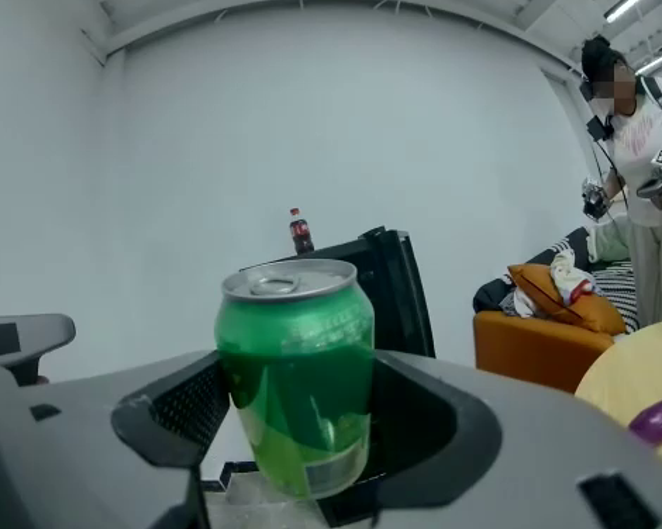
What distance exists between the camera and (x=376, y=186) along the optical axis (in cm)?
94.5

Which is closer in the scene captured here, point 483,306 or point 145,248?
point 145,248

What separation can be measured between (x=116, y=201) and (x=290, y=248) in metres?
0.928

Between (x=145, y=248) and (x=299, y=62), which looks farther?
(x=299, y=62)

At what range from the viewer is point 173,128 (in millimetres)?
763

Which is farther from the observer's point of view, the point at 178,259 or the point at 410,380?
the point at 178,259

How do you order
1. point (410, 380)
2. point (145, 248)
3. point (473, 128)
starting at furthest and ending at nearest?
1. point (473, 128)
2. point (145, 248)
3. point (410, 380)

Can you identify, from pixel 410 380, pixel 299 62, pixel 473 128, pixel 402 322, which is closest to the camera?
pixel 410 380

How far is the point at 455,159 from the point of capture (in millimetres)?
1033

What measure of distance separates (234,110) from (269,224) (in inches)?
24.41

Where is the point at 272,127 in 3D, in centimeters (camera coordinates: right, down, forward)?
(-25.9, -64.4, 85.7)

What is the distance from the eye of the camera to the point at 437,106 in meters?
1.023

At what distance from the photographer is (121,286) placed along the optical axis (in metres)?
0.727

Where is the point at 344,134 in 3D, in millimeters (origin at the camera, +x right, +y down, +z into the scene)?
(78, -617, 919)

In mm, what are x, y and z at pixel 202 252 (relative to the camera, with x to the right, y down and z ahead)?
(-547, -45, 806)

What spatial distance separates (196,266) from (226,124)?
2.272ft

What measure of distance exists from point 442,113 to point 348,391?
1.476m

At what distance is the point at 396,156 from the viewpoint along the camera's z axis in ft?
3.169

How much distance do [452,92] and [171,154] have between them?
5.543ft

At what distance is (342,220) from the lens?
91.6 cm

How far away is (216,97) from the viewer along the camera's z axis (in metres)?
0.800

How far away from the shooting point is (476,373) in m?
0.074

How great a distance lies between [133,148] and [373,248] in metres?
1.252
